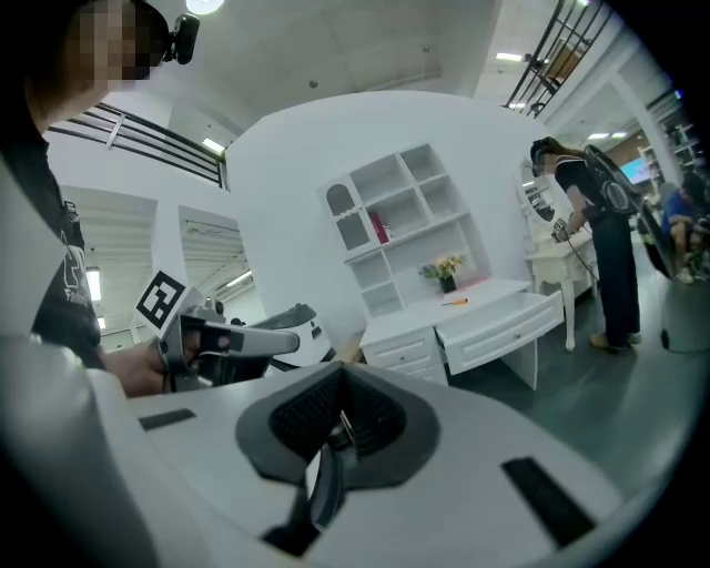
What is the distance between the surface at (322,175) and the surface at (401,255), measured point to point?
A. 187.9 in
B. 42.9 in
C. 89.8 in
B
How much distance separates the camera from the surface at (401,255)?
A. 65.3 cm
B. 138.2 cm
B
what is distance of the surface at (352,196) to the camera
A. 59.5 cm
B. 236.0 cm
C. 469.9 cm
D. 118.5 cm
D
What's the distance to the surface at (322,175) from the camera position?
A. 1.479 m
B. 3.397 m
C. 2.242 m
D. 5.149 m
A
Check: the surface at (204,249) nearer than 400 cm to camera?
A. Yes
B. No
A
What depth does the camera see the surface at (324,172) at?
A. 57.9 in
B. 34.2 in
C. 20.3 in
A
